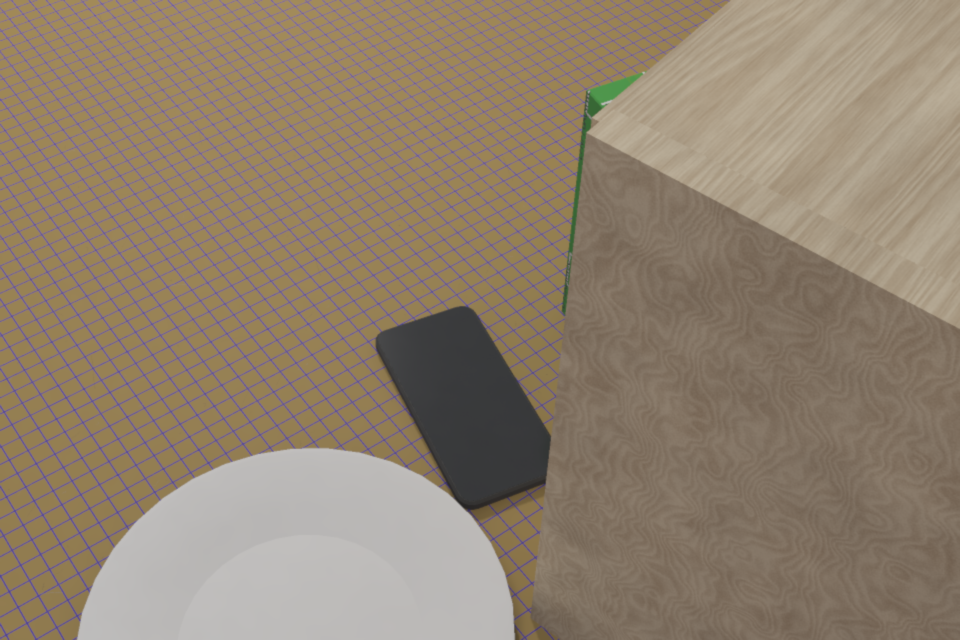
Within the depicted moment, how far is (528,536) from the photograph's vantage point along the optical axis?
726mm

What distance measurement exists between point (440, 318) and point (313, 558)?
189mm

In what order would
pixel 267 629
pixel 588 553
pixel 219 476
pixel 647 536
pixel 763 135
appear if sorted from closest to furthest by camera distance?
pixel 763 135 < pixel 647 536 < pixel 588 553 < pixel 267 629 < pixel 219 476

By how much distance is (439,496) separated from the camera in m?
0.719

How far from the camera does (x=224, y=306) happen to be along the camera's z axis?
0.836 m

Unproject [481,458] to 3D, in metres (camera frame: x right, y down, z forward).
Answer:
(0.001, 0.082, 0.751)

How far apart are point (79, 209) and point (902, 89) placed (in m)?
0.617

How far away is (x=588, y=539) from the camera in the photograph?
59.9 cm

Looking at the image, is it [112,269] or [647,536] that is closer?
[647,536]

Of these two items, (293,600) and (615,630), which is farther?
(293,600)

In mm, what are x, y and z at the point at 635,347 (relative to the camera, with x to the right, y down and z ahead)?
(60, 11, 487)

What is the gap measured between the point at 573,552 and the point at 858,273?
10.53 inches

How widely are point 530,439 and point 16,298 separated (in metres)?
0.355

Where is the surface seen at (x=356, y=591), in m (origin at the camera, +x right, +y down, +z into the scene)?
(-0.068, 0.149, 0.695)

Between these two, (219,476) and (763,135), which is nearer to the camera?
(763,135)

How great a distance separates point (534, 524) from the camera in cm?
73.1

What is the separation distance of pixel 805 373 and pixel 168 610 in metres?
0.398

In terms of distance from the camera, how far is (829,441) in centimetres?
44.6

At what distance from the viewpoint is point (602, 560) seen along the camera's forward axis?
602mm

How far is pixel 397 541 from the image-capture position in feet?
2.336

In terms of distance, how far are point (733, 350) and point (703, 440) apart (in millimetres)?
56

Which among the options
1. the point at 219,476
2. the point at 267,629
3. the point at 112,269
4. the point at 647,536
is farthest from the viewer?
the point at 112,269

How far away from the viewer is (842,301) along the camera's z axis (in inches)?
15.85
